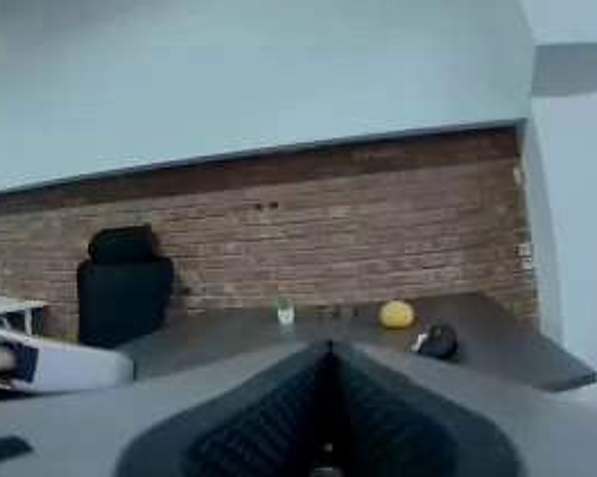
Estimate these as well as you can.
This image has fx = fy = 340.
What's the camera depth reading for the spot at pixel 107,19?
1.55 m

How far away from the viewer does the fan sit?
not in view

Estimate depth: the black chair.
1.48 m

